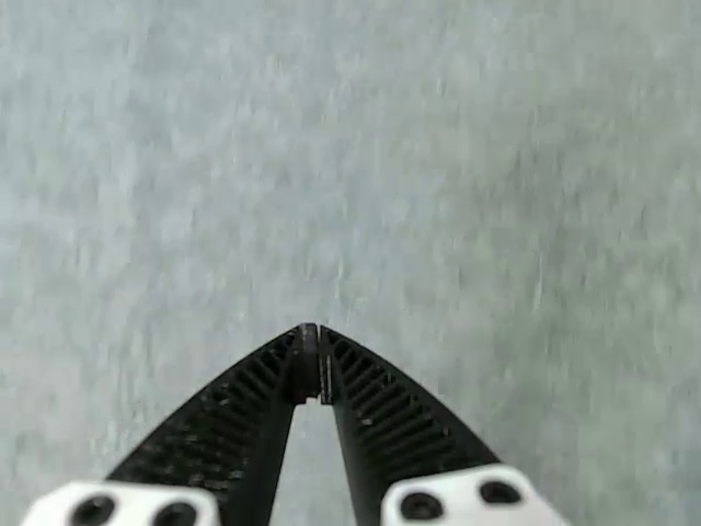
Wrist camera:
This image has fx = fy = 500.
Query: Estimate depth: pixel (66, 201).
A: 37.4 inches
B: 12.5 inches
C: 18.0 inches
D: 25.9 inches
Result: B: 12.5 inches
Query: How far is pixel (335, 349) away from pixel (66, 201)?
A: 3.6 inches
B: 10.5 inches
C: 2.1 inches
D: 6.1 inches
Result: B: 10.5 inches
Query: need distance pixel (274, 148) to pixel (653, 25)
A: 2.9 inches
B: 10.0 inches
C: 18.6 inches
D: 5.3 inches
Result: B: 10.0 inches
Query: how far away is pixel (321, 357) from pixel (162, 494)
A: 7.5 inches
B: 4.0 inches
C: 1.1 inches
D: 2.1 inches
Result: D: 2.1 inches
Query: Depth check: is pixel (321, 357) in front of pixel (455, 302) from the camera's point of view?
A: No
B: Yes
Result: B: Yes
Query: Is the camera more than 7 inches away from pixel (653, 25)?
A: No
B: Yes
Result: B: Yes
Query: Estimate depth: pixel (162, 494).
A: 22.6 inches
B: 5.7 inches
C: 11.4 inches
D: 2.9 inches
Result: D: 2.9 inches
